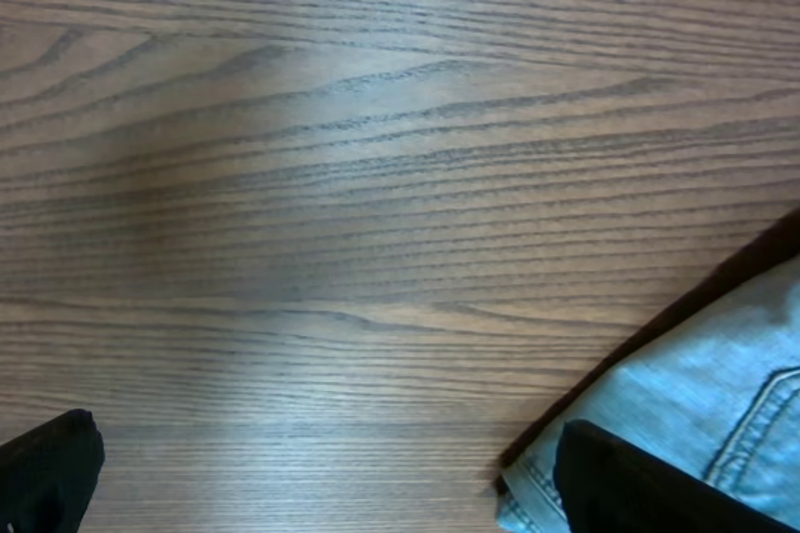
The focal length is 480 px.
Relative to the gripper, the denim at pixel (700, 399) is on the right.
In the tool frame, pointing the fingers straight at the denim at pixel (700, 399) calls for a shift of 20.4 cm right and 10.8 cm down.
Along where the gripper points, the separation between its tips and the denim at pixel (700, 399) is 13.3 cm.
